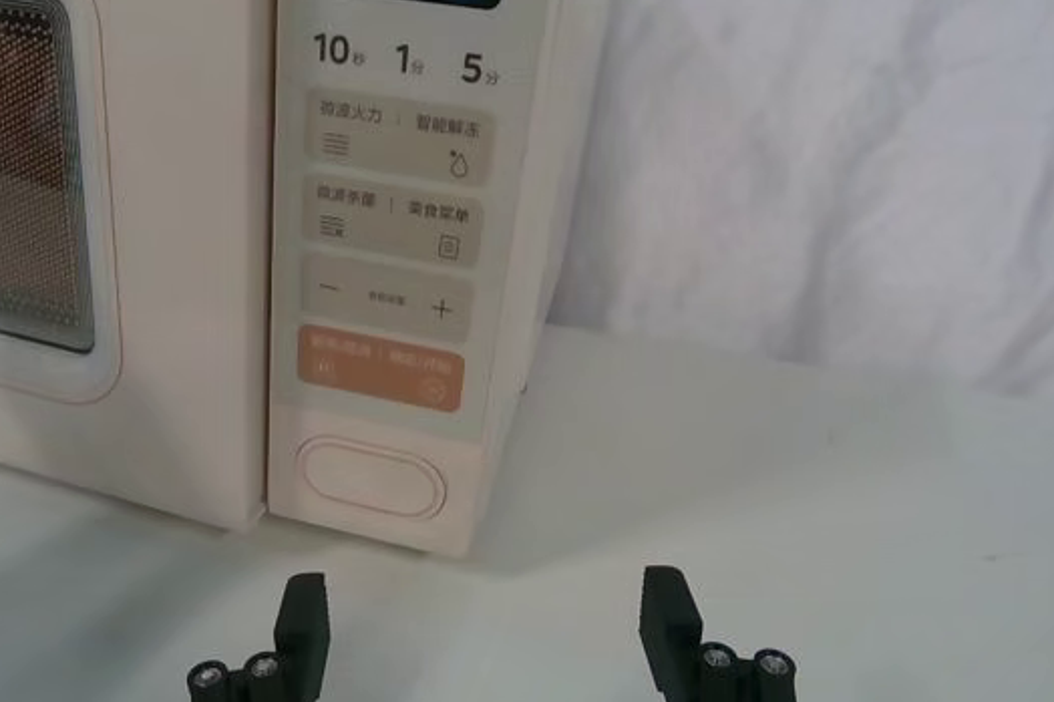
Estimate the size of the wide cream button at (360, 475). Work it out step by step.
Real size ≈ 5.7 cm
Edges: (297, 461), (446, 496)
Size in pixels = √((446 − 297)² + (496 − 461)²) = 153 px
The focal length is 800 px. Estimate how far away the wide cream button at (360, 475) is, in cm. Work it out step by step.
Depth = focal length × real size ÷ size in pixels = 800 × 5.7 ÷ 153 = 29.8 cm
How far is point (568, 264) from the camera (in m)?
0.617
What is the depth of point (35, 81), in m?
0.260
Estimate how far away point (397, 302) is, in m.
0.261
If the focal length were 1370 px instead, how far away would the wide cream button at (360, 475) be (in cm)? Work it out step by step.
Depth = focal length × real size ÷ size in pixels = 1370 × 5.7 ÷ 153 = 51.0 cm
